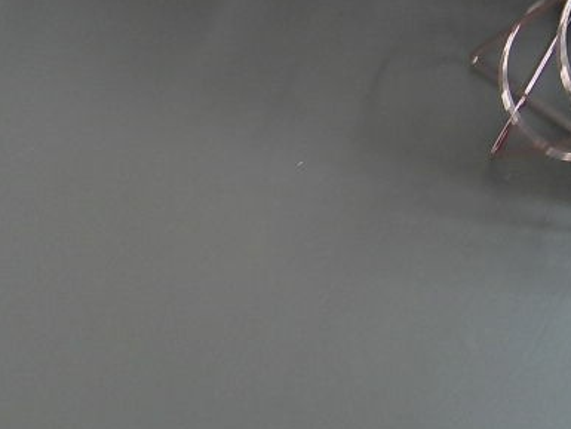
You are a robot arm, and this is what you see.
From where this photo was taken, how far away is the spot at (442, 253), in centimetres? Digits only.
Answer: 39.9
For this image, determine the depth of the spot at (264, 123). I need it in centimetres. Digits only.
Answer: 38.8
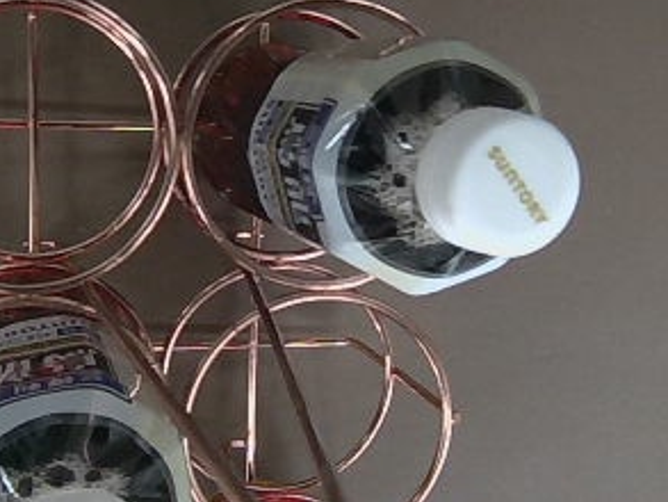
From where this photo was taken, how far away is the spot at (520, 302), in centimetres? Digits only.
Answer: 46.2
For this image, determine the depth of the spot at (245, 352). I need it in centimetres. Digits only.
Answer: 44.3
